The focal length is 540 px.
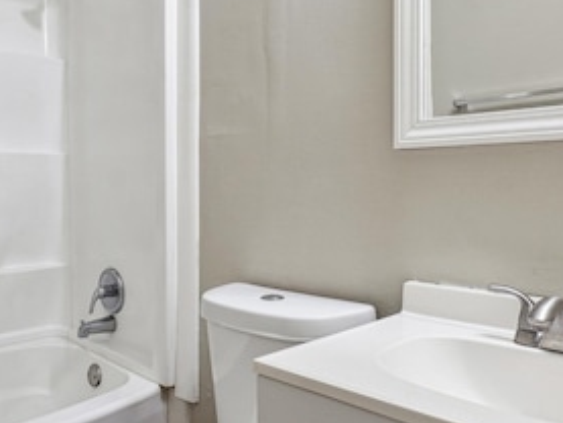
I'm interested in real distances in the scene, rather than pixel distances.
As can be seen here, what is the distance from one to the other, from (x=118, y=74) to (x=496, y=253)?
138 cm

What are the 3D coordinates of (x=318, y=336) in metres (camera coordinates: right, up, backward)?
(0.06, -0.25, -1.11)

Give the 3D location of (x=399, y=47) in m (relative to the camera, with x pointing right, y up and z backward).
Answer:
(0.23, 0.34, -1.14)

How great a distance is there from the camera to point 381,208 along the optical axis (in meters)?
1.21

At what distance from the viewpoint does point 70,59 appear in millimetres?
2100

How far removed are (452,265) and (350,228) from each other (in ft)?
0.78

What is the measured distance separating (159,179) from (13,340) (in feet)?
3.13

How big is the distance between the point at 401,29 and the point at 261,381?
752 millimetres

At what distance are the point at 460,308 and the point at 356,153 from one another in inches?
15.4

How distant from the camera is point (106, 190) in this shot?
1936 mm

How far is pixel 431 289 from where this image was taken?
1120 millimetres

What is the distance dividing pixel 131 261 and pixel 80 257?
398 millimetres

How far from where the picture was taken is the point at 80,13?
2.03 m

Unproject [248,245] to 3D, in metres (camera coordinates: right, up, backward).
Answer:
(-0.10, -0.09, -1.48)

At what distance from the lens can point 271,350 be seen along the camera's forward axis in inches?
46.5

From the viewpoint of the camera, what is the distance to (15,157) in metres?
1.96

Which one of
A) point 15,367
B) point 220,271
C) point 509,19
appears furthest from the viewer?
point 15,367

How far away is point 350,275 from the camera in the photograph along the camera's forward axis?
4.15 feet

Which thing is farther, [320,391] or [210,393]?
[210,393]

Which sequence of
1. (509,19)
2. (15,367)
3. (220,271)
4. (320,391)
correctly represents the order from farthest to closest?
(15,367), (220,271), (509,19), (320,391)

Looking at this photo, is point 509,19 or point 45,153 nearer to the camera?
point 509,19

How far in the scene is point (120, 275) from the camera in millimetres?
1865

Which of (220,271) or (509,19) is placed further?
(220,271)
